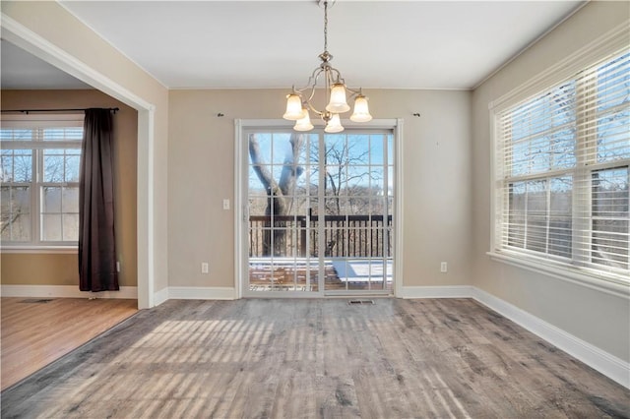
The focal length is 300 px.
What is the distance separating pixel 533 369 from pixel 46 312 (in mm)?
4613

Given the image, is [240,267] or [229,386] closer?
[229,386]

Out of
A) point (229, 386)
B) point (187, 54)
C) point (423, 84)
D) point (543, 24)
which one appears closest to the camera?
point (229, 386)

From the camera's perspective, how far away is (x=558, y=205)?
2.54 meters

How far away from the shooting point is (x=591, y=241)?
7.36 feet

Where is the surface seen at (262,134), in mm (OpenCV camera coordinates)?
(-676, -966, 3846)

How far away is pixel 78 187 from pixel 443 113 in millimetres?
4769

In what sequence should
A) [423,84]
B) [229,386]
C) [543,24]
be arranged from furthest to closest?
[423,84], [543,24], [229,386]

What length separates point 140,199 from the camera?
336 cm

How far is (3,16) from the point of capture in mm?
1777

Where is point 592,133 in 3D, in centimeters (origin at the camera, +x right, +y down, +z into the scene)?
(206, -57, 222)

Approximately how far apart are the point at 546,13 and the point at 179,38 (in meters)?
3.00

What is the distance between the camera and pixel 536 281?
8.93 ft

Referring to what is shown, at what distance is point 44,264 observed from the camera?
3811 mm

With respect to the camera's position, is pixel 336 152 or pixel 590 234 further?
pixel 336 152

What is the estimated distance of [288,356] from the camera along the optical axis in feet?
7.58

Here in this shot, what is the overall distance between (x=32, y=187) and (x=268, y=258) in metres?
3.22

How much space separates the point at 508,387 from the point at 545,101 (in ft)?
7.79

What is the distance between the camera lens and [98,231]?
3.62 metres

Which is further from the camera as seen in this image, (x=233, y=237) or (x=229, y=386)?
(x=233, y=237)

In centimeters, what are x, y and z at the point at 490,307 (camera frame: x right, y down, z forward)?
(198, 110, 337)

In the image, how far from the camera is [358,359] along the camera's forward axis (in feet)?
7.42

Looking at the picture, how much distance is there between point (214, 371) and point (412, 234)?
105 inches
